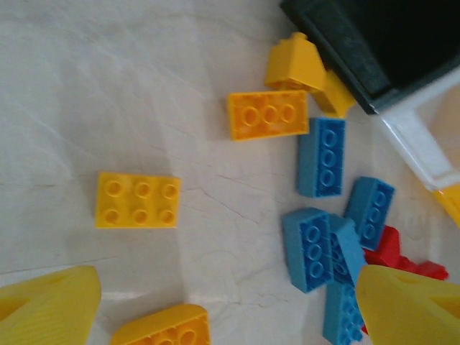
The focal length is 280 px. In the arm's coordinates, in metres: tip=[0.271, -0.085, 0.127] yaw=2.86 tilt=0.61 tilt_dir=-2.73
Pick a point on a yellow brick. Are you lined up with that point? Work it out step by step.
Yellow brick: at (138, 200)
Going straight down, the gripper lands at: (157, 221)
Error right in the image ≈ -0.010 m
Error up in the image ≈ 0.015 m
Image right, in the arm's axes = (cos(yaw), sin(yaw)) = (cos(2.86), sin(2.86)) = (-0.961, 0.278)
Image up, in the arm's axes = (-sin(yaw), cos(yaw)) = (-0.278, -0.961)
Move = error right × image right + error up × image up = -0.010 × (-0.961, 0.278) + 0.015 × (-0.278, -0.961) = (0.005, -0.017) m
Goal = tip + move = (0.271, -0.085) + (0.005, -0.017) = (0.276, -0.102) m
Length of the move = √(0.005² + (-0.017)²) = 0.018 m
Lined up (within 0.02 m)? 0.018 < 0.02, so yes
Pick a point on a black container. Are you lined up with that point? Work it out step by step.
Black container: at (381, 44)
Going straight down, the gripper lands at: (157, 221)
Error right in the image ≈ 0.159 m
Error up in the image ≈ 0.120 m
Image right, in the arm's axes = (cos(yaw), sin(yaw)) = (cos(2.86), sin(2.86)) = (-0.961, 0.278)
Image up, in the arm's axes = (-sin(yaw), cos(yaw)) = (-0.278, -0.961)
Move = error right × image right + error up × image up = 0.159 × (-0.961, 0.278) + 0.120 × (-0.278, -0.961) = (-0.186, -0.071) m
Goal = tip + move = (0.271, -0.085) + (-0.186, -0.071) = (0.085, -0.156) m
Length of the move = √((-0.186)² + (-0.071)²) = 0.199 m
Lined up (within 0.02 m)? 0.199 ≥ 0.02, so no
